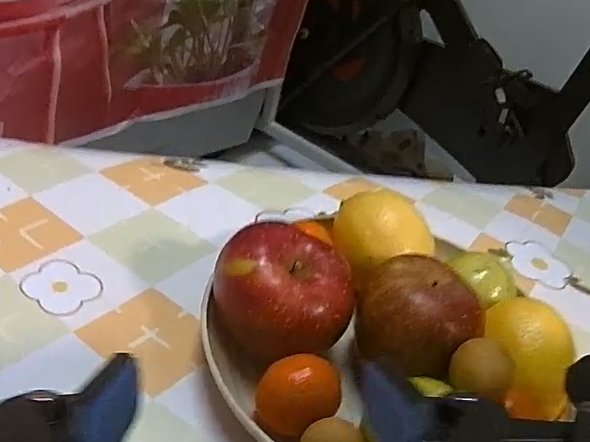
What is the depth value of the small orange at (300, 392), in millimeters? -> 244 mm.
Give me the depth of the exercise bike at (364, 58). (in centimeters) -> 131.0 cm.
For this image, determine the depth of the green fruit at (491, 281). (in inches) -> 12.3 in.
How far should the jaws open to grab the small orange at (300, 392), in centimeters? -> 4.0 cm.
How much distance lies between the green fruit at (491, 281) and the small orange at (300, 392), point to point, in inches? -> 5.3 in.
